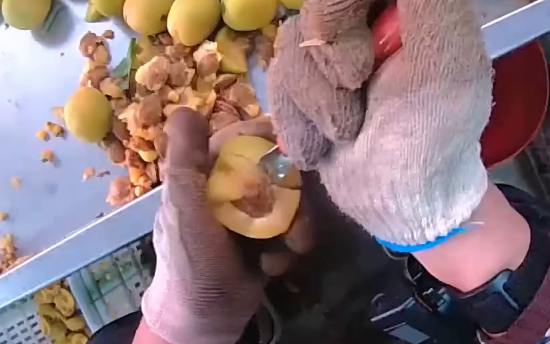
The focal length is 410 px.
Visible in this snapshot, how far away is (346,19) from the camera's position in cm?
13.5

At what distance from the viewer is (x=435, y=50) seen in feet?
0.39

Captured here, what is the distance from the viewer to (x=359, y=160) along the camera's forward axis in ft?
0.52

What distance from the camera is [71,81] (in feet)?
1.15

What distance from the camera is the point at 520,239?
0.16 metres

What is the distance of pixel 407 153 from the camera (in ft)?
0.46

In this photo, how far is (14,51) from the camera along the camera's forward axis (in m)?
0.35

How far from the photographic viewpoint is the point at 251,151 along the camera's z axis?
0.22m
